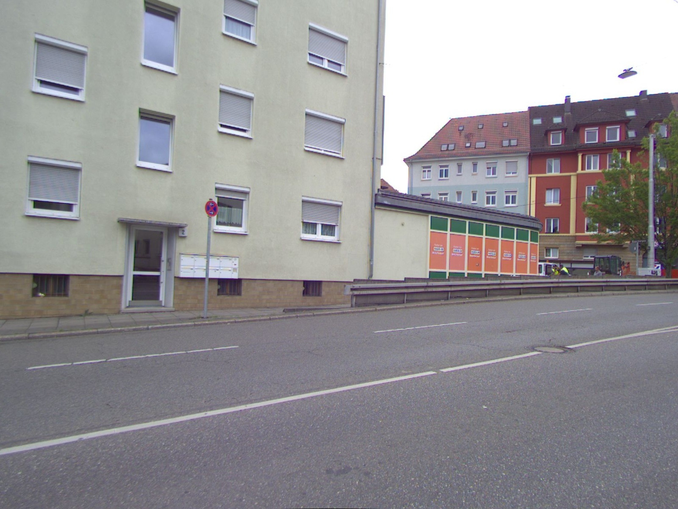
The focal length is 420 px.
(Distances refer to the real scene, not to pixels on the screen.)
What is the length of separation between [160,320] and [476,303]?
32.0ft

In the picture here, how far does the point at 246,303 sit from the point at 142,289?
3.32 m

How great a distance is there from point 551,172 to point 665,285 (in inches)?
1053

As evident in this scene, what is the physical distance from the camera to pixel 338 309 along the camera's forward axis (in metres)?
12.3

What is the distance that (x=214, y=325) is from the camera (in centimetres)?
941

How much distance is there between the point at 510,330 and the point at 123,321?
856 centimetres

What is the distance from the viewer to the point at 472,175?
50801 millimetres

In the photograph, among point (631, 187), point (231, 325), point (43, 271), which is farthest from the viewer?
point (631, 187)

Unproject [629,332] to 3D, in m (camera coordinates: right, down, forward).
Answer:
(5.84, 1.52, 8.45)

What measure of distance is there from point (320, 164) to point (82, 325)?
8671 mm

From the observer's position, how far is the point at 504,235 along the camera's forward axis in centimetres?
2014

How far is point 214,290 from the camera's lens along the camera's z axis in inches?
494

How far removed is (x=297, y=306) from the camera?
12.0 metres

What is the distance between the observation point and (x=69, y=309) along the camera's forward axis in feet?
34.3

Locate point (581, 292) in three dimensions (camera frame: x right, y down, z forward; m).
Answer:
(10.87, 1.65, 18.81)

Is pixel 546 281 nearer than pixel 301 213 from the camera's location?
No

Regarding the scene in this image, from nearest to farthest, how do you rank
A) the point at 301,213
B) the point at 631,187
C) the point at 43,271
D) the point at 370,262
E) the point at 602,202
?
the point at 43,271 → the point at 301,213 → the point at 370,262 → the point at 602,202 → the point at 631,187

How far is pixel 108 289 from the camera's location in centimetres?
1096

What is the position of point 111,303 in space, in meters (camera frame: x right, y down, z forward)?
(-6.03, 1.25, 10.99)

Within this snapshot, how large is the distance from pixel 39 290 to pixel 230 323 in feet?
16.0

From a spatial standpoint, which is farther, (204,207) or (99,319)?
(204,207)

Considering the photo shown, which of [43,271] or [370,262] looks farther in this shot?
[370,262]

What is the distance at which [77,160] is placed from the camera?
10569 mm
